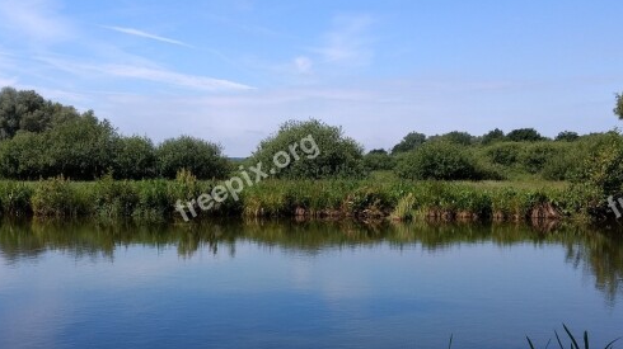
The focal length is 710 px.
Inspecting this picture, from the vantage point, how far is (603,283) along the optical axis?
11305mm

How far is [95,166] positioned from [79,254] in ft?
50.7

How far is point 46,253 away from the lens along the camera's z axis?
1395cm

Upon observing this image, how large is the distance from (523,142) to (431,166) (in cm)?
990

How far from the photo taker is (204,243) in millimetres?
16288

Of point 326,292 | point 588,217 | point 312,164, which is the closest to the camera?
point 326,292

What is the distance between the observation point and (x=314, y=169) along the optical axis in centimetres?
2824

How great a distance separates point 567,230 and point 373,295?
12.0 metres

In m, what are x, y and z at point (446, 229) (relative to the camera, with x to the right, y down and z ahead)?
(3.90, 1.59, 20.66)

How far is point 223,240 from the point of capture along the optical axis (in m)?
16.9

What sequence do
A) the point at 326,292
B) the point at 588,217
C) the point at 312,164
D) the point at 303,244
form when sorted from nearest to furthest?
the point at 326,292 → the point at 303,244 → the point at 588,217 → the point at 312,164

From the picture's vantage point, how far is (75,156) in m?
28.1

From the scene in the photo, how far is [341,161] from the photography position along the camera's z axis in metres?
28.6

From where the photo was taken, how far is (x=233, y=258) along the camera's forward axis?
1377 centimetres

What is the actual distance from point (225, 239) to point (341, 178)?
10.5 m

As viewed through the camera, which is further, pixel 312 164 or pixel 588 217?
pixel 312 164

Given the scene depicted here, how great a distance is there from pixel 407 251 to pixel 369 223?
6.92m

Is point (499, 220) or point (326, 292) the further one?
point (499, 220)

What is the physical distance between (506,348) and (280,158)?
21.5 m

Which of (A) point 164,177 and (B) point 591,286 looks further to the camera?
(A) point 164,177

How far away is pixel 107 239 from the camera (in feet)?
54.8

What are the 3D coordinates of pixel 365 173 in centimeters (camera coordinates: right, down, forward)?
(215, -4, 2869)

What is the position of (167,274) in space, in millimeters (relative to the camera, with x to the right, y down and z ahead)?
(-2385, 1658, 11571)
